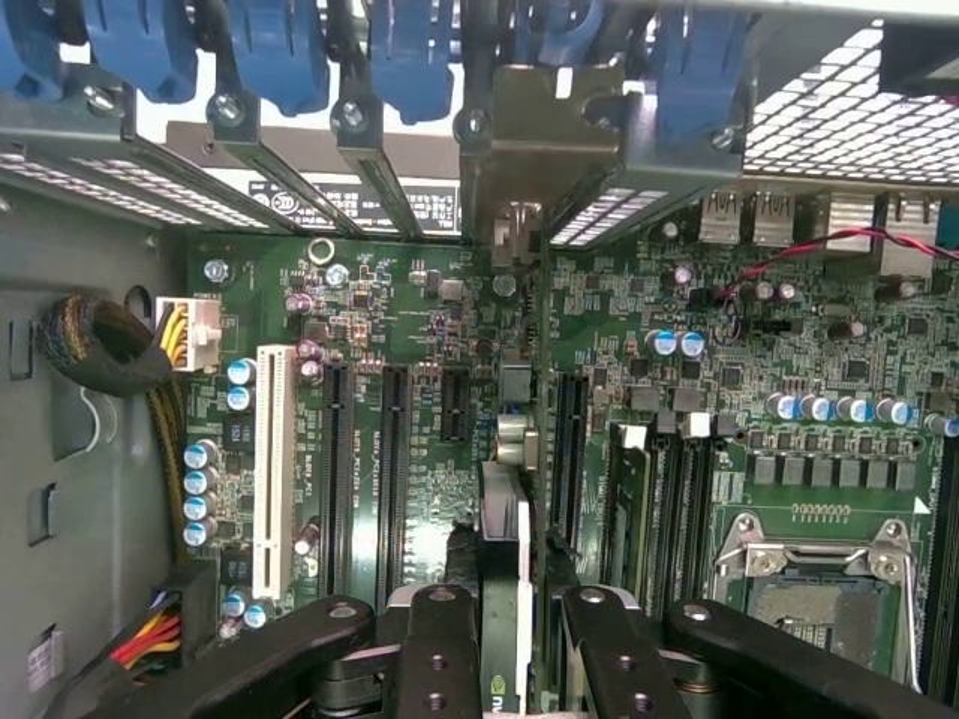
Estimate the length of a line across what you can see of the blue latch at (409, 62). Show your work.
True size ~ 1.1 cm
Opposite edges: (370, 62), (448, 62)
Size in the image = 448 - 370 = 78 px
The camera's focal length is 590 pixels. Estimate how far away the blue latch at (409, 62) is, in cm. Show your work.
Distance = focal length * true size / size in the image = 590 * 1.1 / 78 = 8.3 cm
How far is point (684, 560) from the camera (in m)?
0.214
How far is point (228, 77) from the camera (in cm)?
9.3
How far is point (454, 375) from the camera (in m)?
0.203
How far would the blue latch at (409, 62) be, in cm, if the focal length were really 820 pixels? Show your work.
Distance = focal length * true size / size in the image = 820 * 1.1 / 78 = 11.6 cm
